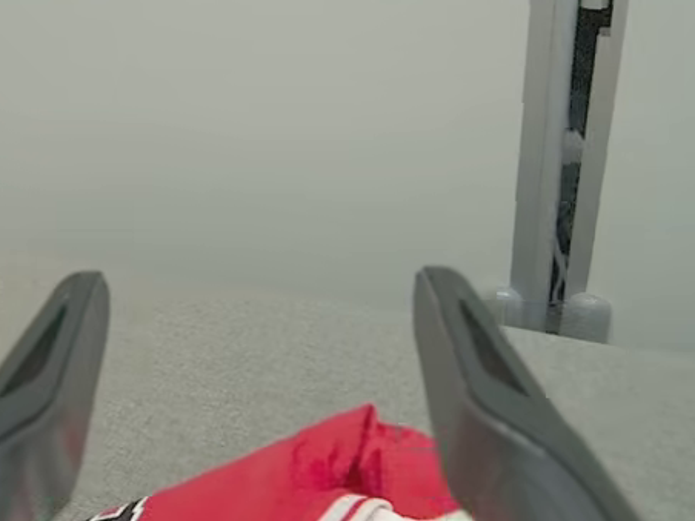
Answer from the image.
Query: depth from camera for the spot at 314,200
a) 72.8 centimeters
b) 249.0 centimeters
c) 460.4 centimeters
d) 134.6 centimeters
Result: a
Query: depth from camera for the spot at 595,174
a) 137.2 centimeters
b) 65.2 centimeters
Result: b
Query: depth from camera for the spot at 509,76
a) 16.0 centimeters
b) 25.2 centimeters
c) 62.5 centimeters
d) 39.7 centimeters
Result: c
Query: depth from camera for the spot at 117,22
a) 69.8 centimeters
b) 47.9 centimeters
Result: a
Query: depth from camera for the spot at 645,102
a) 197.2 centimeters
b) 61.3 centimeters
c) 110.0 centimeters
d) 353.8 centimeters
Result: b
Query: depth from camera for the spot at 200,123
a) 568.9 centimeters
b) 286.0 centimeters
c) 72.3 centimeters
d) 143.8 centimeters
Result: c
